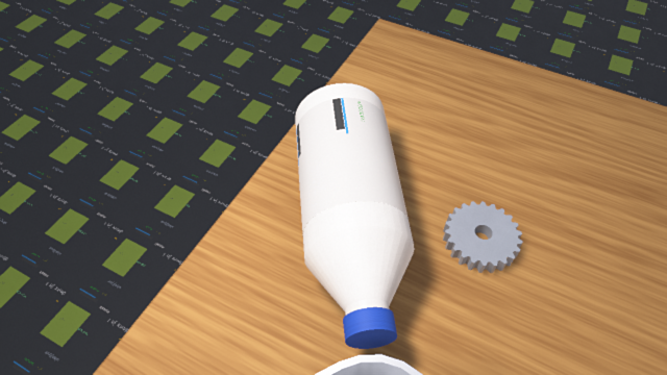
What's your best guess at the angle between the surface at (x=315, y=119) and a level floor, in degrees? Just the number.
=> 36
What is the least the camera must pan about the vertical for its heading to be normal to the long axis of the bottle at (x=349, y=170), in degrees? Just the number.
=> 85
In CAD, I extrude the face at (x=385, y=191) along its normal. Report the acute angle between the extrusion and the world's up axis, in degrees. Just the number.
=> 32
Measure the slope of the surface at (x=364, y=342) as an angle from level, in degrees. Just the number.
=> 90
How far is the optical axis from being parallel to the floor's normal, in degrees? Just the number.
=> 37
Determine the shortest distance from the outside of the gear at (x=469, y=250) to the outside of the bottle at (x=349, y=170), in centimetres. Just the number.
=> 3.6
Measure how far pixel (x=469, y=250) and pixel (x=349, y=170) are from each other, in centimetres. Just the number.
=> 10.6
